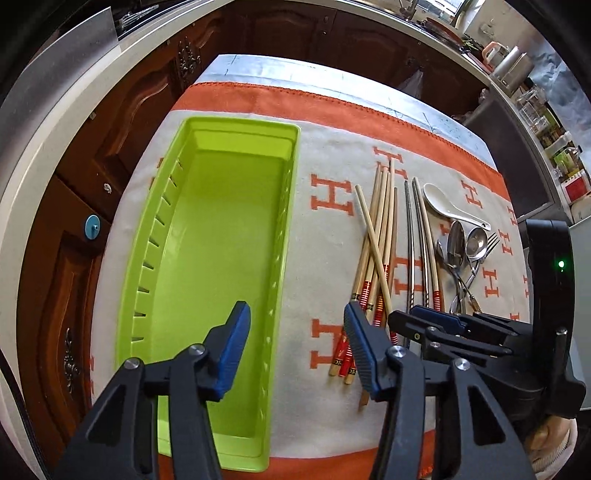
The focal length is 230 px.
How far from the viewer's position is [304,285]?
19.9 cm

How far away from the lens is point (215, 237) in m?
0.196

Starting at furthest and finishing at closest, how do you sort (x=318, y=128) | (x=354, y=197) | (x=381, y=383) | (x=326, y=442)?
(x=318, y=128) → (x=354, y=197) → (x=326, y=442) → (x=381, y=383)

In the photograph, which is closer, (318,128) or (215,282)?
(215,282)

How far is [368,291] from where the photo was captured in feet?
0.663

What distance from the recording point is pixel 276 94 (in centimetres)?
27.0

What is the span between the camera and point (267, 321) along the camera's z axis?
0.173 metres

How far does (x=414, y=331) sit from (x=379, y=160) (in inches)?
8.33

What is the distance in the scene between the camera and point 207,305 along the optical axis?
178 millimetres

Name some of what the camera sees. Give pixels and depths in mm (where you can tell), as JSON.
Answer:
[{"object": "empty lime-green tray", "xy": [229, 228], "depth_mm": 201}, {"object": "pale counter", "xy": [58, 111]}, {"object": "kettle", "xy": [510, 62]}, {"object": "cream cloth", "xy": [325, 259], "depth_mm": 209}]

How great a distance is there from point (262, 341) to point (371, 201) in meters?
0.183

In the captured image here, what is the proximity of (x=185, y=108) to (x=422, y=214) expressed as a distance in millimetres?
339

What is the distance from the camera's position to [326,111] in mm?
275

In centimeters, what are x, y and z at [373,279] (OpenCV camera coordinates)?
(7.7, 2.8, 20.9)

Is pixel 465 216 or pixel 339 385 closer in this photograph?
pixel 339 385

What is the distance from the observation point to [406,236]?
23.4cm

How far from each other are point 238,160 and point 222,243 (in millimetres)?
94

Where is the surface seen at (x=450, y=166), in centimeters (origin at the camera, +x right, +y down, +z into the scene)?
(26.2, -14.1, 29.5)
